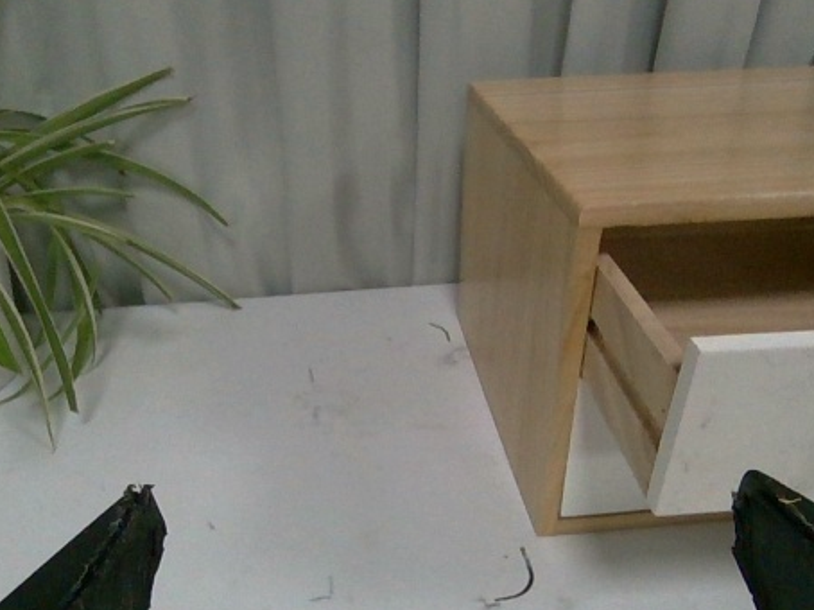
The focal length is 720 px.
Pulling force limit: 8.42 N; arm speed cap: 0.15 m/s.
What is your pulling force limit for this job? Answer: 8.42 N
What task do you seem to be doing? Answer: You seem to be opening or closing a drawer in a small wooden cabinet.
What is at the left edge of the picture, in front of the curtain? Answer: It is a plant with long, narrow green leaves.
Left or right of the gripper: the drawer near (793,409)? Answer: Right.
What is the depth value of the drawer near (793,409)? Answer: 25.3 cm.
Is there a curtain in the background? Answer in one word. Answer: Yes
